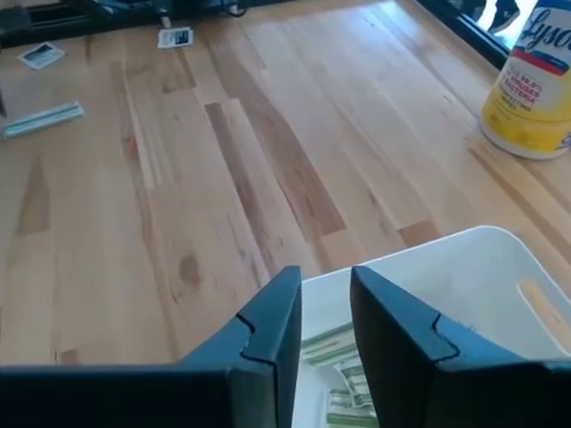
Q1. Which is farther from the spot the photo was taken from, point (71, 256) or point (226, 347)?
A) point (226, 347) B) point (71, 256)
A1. B)

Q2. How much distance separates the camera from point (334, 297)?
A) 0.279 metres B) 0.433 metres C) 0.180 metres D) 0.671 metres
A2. A)

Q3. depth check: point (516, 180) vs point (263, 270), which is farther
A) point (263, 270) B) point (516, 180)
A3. B)

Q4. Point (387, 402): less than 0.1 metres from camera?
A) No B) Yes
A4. B)

